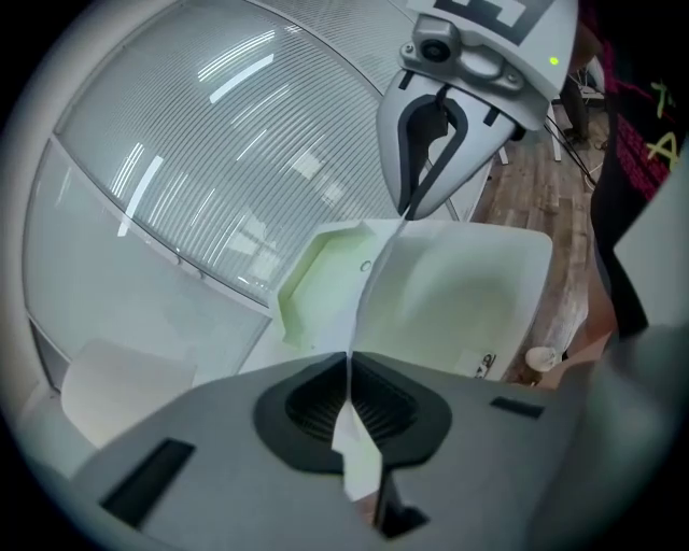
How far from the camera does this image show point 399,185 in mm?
111

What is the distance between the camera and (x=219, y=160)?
0.34 meters

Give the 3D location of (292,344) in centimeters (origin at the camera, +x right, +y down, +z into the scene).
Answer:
(-11.0, 14.1, 30.3)

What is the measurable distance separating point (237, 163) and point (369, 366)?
57.6cm

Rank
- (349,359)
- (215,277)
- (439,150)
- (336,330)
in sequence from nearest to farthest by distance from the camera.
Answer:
(349,359), (336,330), (215,277), (439,150)

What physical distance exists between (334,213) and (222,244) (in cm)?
37.9

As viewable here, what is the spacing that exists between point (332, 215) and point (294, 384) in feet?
1.79

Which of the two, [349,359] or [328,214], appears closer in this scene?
[349,359]

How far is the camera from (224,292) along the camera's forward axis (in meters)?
0.43

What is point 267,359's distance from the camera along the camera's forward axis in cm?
42.5

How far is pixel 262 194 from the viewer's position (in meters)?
0.43

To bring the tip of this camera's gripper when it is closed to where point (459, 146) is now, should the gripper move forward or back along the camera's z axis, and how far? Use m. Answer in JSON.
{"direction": "back", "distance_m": 0.032}

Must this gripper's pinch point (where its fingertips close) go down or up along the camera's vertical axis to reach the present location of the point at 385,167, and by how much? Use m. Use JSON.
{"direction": "up", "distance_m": 0.139}

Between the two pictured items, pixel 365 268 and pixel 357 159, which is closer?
pixel 365 268

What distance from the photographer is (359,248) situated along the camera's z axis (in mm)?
367

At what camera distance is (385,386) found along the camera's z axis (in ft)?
0.23

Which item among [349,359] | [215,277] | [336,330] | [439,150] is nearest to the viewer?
[349,359]

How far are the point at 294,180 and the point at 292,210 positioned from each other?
0.10m

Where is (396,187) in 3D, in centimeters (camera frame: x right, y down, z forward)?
(3.9, -6.8, 11.4)

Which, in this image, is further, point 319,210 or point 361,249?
point 319,210

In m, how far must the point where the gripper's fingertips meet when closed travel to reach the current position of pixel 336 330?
0.19

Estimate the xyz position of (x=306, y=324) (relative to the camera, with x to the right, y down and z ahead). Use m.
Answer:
(-0.093, 0.113, 0.356)

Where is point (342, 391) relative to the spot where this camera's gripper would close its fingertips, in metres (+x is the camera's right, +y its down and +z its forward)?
(-0.011, 0.027, -0.011)

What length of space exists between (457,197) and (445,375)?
100.4 cm

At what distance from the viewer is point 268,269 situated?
51.3 centimetres

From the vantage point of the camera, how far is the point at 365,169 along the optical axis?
52.0 centimetres

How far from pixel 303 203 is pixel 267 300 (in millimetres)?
356
